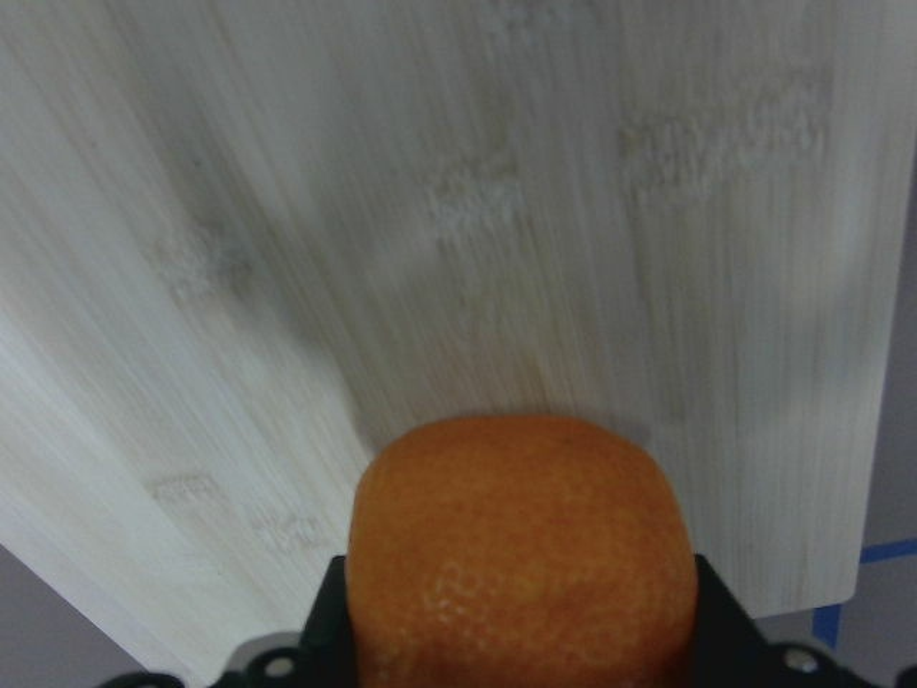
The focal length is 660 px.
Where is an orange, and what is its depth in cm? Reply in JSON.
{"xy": [520, 555], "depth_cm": 11.9}
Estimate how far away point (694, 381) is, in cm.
15.7
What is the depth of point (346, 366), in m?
0.15
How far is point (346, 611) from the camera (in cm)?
13.0
